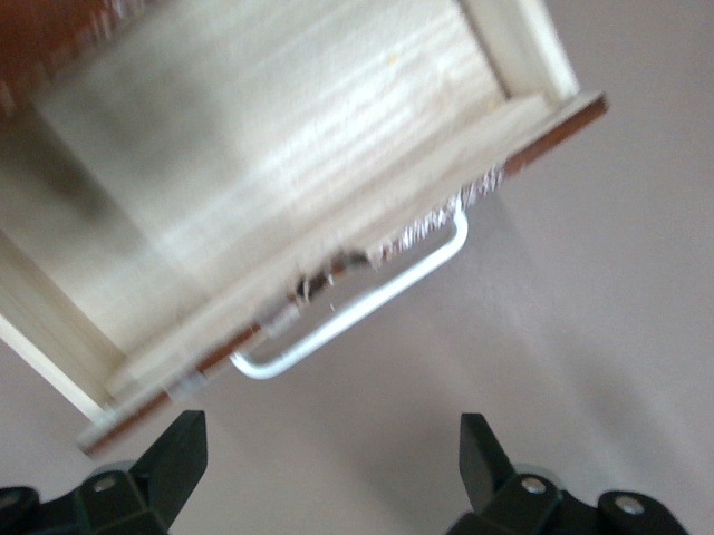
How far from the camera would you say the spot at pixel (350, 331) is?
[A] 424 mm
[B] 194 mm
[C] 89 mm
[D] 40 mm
[A] 424 mm
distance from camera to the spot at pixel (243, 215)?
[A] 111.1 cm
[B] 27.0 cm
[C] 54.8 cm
[B] 27.0 cm
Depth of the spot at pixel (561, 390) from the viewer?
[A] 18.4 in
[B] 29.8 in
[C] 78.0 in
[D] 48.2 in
[A] 18.4 in
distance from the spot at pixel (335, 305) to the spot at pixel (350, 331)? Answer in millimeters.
31 mm
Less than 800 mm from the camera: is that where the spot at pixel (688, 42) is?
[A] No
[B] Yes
[B] Yes
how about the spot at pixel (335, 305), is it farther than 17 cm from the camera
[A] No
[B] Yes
[B] Yes
